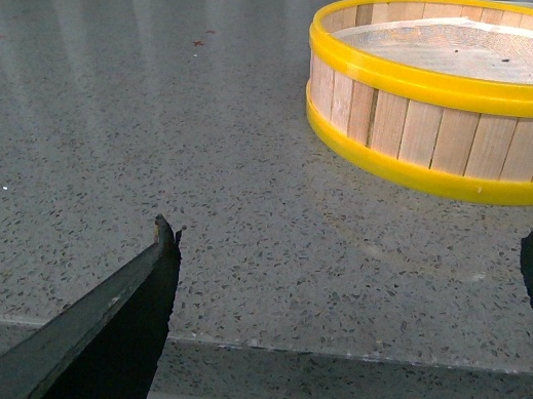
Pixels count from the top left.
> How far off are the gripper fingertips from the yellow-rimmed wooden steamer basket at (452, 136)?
approx. 0.126 m
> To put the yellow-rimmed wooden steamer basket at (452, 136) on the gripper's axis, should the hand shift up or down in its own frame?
down
